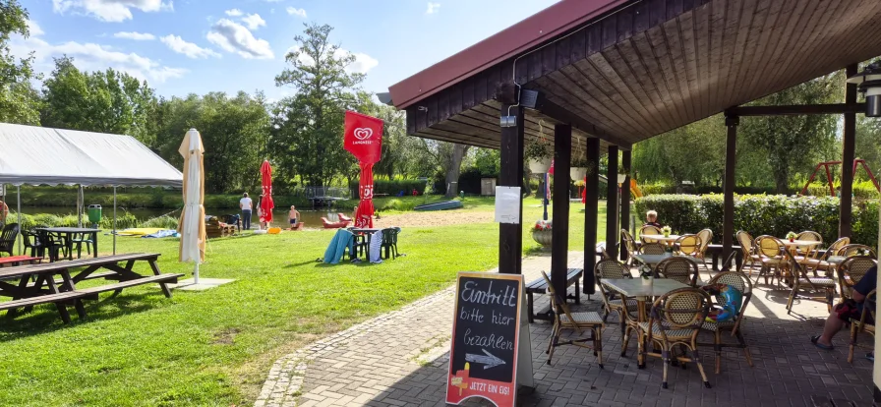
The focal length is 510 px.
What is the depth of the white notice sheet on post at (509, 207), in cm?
409.4
